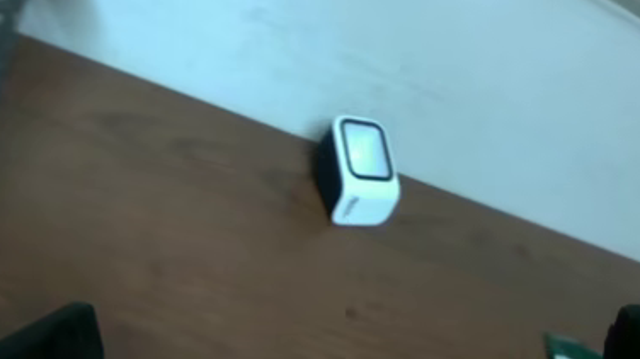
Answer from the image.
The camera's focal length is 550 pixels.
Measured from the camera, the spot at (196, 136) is 69.2 centimeters away.
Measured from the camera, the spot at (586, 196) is 88.8 centimeters away.
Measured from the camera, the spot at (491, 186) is 86.8 centimeters away.
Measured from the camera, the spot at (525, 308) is 75.8 centimeters away.
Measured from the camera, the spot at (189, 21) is 66.7 centimeters away.
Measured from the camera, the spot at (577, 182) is 86.6 centimeters away.
